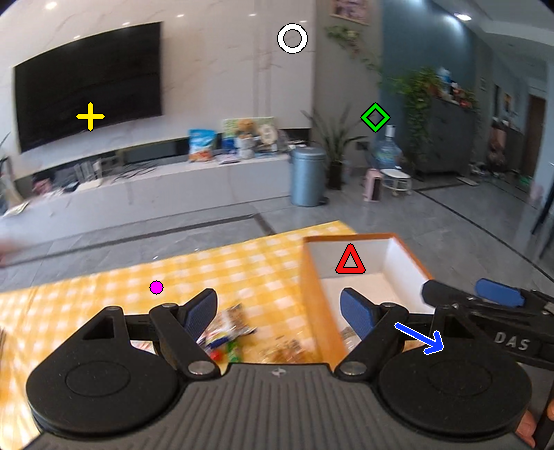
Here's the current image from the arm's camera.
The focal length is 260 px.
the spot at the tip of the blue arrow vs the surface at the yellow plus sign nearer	the spot at the tip of the blue arrow
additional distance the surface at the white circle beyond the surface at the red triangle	107 cm
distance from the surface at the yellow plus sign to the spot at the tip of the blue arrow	195 cm
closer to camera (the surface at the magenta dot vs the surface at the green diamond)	the surface at the magenta dot
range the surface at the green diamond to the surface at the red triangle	224 cm
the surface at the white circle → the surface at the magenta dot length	201 cm
